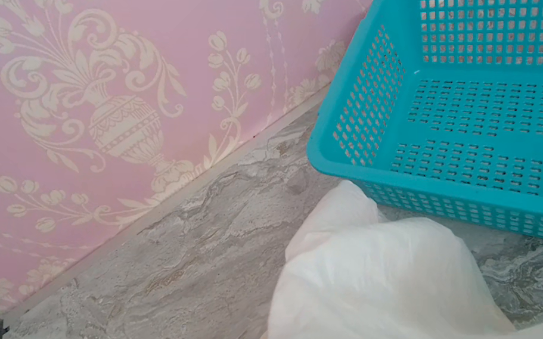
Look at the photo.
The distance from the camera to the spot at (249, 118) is 58.8 centimetres.
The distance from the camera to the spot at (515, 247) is 35.8 centimetres.
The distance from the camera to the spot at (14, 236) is 54.7 centimetres.
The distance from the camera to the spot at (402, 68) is 51.3 centimetres.
